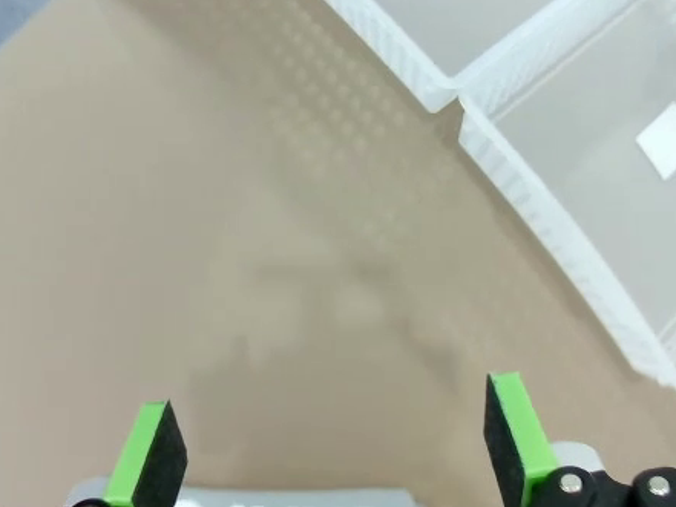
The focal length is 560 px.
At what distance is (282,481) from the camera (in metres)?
0.329

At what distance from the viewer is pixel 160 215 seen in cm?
34.5

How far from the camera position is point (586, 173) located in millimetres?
337

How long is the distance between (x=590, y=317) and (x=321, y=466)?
0.195 m

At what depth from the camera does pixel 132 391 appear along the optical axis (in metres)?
0.336

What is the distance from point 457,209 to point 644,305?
143mm

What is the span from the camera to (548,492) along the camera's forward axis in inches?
3.47

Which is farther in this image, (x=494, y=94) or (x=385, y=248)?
(x=385, y=248)

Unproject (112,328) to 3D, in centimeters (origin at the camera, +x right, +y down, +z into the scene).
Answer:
(-14.6, 5.0, 34.0)

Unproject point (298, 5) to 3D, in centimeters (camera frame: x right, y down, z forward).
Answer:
(-2.5, -17.0, 35.5)

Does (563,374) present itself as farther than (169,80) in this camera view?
No

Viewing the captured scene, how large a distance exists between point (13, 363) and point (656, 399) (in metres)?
0.445

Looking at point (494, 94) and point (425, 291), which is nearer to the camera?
point (494, 94)

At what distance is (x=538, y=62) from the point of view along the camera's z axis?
31.7 cm

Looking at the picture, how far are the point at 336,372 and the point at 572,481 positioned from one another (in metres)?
0.251

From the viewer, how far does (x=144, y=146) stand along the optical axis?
0.350 m

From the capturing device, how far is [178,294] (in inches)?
13.42

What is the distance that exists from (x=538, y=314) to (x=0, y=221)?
373mm

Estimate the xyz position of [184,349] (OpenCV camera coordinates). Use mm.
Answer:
(-96, 61, 338)

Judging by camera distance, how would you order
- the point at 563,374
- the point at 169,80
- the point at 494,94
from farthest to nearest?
the point at 169,80 > the point at 563,374 > the point at 494,94

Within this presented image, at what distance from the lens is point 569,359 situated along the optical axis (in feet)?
1.087

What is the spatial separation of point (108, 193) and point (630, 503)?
34.4 cm

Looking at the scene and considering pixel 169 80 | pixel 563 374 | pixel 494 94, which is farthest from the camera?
pixel 169 80
